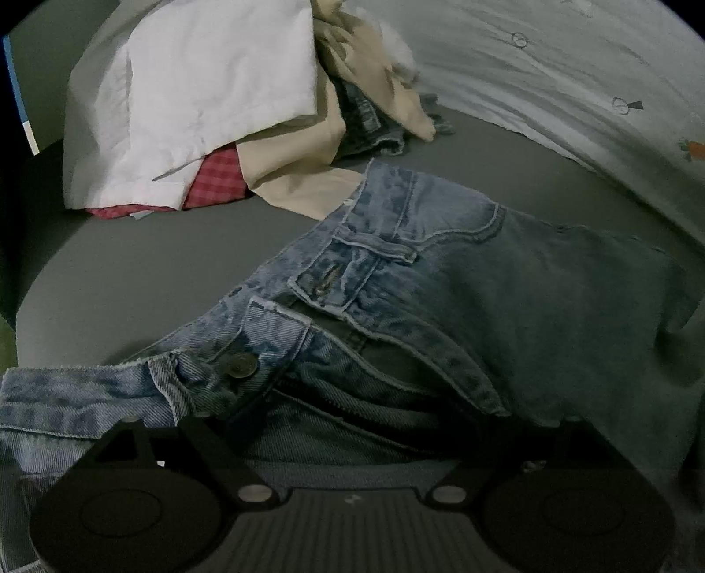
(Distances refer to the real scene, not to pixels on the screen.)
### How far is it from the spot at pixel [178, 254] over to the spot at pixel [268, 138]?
Somewhere around 12.8 cm.

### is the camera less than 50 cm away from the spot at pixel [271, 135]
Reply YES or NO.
YES

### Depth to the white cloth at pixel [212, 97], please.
Maybe 24.0 cm.

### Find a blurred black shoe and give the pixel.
I can't see the blurred black shoe here.

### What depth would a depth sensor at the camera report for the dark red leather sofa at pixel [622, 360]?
I don't see any dark red leather sofa in this image.

